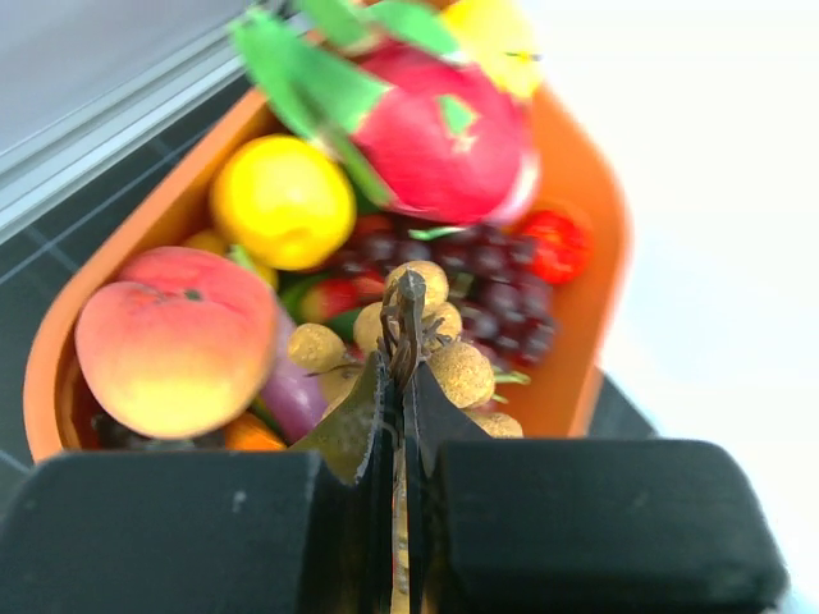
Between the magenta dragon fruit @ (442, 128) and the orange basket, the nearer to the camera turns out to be the magenta dragon fruit.
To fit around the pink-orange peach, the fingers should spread seventy-eight millimetres.
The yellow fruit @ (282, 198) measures seventy-five millimetres across.
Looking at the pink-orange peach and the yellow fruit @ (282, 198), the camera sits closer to the pink-orange peach.
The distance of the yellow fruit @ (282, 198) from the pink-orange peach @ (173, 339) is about one hundred millimetres.
